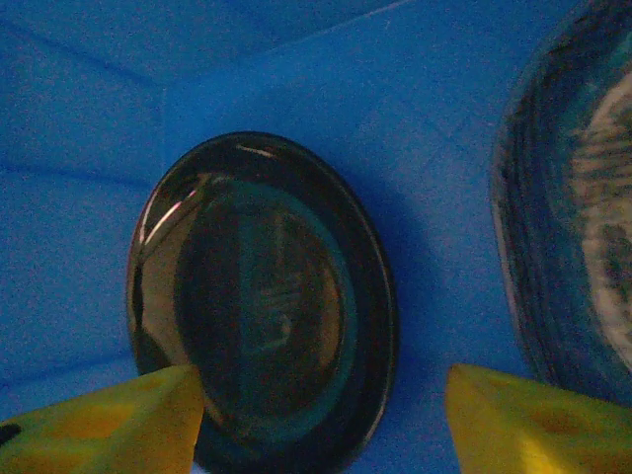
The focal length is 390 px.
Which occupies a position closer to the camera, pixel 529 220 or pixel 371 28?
pixel 529 220

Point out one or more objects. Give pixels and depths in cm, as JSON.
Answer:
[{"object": "dark streaked plate", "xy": [584, 217], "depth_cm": 10.5}]

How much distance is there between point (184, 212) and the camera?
18.3cm

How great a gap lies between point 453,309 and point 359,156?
71 millimetres

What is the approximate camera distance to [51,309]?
17.9 cm

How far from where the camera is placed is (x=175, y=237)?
188 millimetres

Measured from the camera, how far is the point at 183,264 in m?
0.19

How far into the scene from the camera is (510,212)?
0.11 meters

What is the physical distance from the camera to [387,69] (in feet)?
0.50

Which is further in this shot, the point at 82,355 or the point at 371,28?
the point at 82,355

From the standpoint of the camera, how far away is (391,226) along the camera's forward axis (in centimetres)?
15.3

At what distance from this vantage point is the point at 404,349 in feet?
0.49

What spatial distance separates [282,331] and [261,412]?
0.121 feet

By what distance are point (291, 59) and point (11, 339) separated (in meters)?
0.17

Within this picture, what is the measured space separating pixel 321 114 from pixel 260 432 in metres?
0.14

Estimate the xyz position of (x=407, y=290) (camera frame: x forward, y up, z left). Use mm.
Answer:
(149, -19, -35)

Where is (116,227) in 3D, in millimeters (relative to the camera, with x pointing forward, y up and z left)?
(204, 7, 107)
